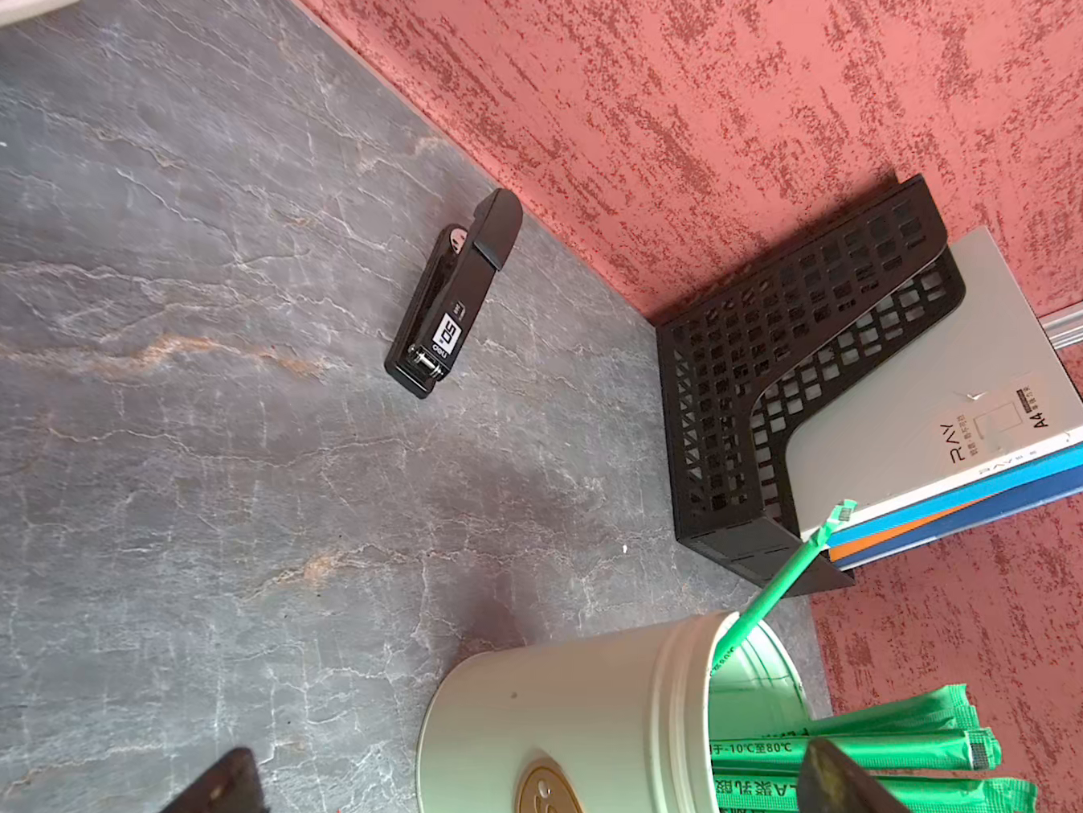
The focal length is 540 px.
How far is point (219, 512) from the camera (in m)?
0.236
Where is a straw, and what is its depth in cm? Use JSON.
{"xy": [805, 559], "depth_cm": 20.3}
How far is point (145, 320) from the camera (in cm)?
23.7
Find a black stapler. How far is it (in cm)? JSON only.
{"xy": [473, 251], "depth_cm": 34.7}
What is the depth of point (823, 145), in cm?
48.5
